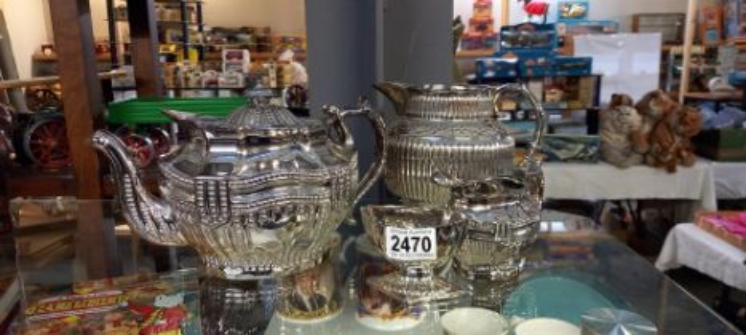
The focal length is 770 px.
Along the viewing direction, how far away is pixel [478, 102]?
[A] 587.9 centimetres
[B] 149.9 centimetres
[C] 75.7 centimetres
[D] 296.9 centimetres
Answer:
C
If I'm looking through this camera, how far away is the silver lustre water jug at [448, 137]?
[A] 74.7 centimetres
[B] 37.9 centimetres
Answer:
A
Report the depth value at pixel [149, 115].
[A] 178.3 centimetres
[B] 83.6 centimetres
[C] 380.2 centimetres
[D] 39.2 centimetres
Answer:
B
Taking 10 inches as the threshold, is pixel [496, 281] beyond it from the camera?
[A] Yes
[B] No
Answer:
A
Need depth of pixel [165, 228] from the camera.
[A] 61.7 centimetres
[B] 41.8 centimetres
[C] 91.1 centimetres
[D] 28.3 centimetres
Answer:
A
